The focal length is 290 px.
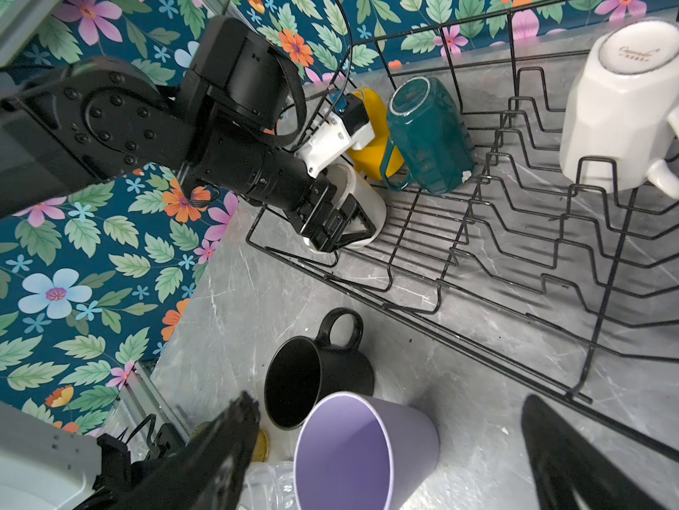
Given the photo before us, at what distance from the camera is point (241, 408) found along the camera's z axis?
0.092 m

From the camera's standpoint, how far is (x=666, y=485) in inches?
6.95

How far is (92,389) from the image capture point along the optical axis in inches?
27.14

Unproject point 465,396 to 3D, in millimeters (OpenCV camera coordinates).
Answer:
(131, 136, 281)

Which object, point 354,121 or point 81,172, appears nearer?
point 81,172

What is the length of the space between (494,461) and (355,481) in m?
0.127

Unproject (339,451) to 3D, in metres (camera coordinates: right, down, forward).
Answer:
(0.003, 0.164, 0.263)

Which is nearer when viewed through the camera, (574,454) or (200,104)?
(574,454)

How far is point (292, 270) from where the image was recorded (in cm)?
51.8

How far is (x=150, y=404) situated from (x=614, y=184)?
787 mm

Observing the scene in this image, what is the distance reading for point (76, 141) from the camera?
21.0 centimetres

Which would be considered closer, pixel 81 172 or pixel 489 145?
pixel 81 172

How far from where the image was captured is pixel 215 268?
2.222 ft

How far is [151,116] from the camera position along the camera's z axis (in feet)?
0.718

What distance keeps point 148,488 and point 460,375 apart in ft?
0.947

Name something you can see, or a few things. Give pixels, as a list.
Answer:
- yellow mug (373,150)

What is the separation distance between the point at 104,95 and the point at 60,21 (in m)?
0.542

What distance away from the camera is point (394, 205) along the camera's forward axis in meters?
0.420
